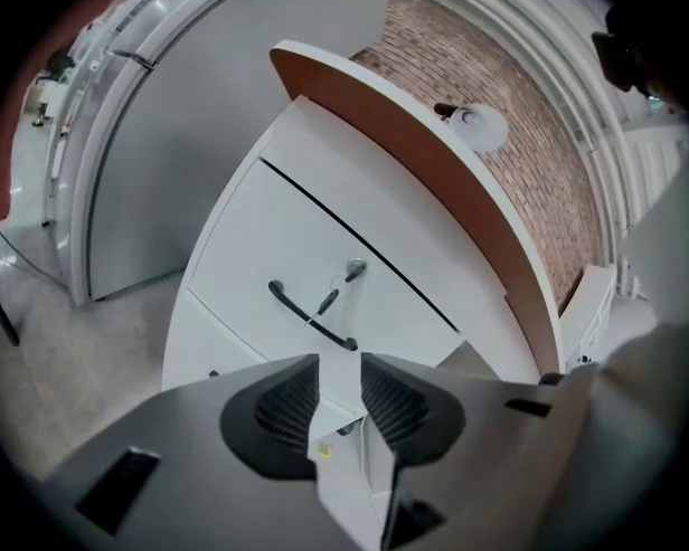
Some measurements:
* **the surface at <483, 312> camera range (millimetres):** 165
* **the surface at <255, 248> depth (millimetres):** 163
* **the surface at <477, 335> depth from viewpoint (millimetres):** 176
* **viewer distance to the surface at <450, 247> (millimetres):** 148
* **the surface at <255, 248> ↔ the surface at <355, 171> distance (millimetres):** 125
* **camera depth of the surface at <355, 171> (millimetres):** 137
